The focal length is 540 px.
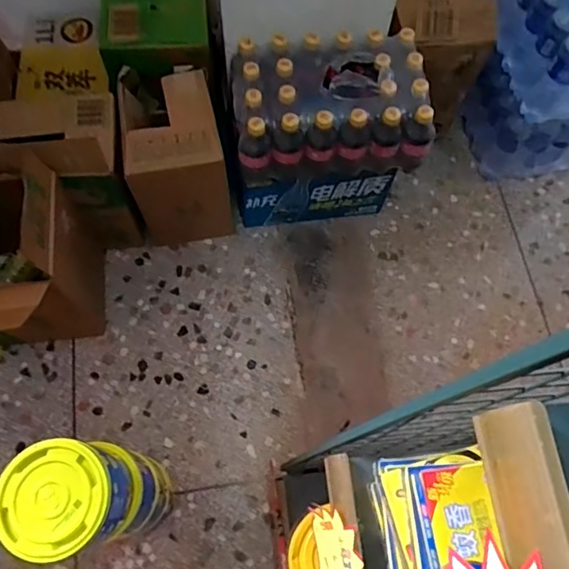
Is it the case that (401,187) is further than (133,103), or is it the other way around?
(401,187)

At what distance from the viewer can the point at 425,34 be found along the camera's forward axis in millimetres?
1109

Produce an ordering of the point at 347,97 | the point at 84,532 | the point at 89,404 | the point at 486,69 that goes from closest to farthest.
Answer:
1. the point at 84,532
2. the point at 347,97
3. the point at 89,404
4. the point at 486,69

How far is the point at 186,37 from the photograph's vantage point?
1.129 metres

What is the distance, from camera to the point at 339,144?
1.020 meters

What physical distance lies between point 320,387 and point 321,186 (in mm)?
438

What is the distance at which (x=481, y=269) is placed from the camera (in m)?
1.292

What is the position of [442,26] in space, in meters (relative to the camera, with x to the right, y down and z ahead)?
(0.324, -0.529, 1.105)

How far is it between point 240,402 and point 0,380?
50.6cm

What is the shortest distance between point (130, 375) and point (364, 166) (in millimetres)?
658

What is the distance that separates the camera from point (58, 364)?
115.5cm

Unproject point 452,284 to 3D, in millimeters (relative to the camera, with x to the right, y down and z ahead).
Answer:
(398, 1, 1273)

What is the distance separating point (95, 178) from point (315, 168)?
0.431 meters

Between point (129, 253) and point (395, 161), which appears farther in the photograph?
point (129, 253)

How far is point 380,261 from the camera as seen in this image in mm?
1287

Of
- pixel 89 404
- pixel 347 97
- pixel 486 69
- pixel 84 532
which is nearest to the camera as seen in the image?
pixel 84 532

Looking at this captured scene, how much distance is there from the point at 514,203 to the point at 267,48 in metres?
0.729

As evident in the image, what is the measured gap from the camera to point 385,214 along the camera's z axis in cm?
133.0

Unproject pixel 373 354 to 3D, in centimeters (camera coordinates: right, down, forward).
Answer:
(19.8, 15.6, 119.0)

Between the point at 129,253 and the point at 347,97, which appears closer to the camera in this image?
the point at 347,97

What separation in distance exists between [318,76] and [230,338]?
57.6 centimetres

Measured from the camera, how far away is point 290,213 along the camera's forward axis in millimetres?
1277

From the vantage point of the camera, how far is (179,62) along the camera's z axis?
1.132 m
